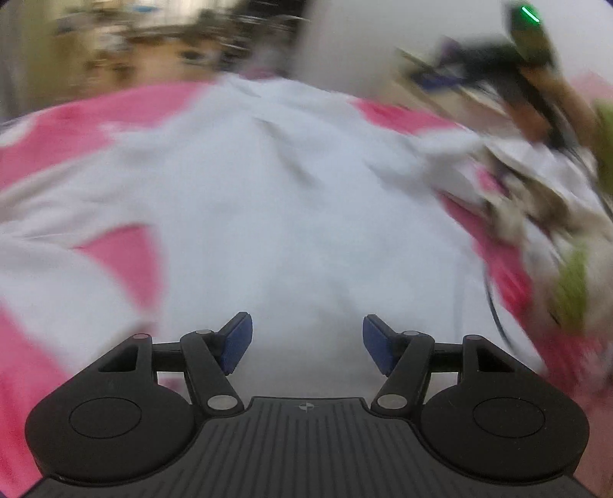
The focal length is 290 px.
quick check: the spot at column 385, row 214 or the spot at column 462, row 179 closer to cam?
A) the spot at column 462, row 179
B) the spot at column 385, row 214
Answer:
B
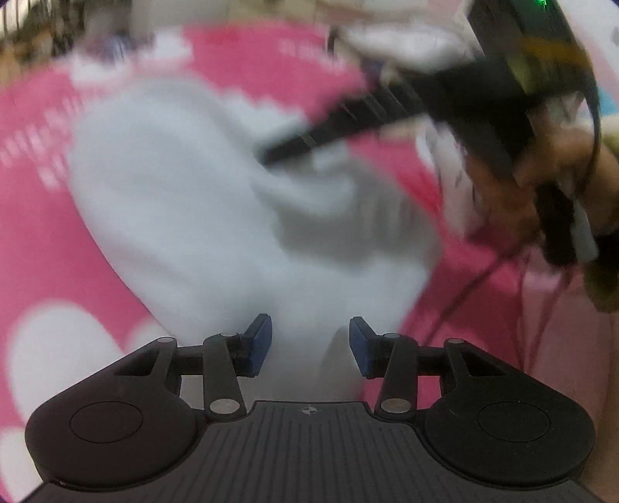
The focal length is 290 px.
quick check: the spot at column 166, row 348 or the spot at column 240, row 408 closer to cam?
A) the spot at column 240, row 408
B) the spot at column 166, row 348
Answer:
A
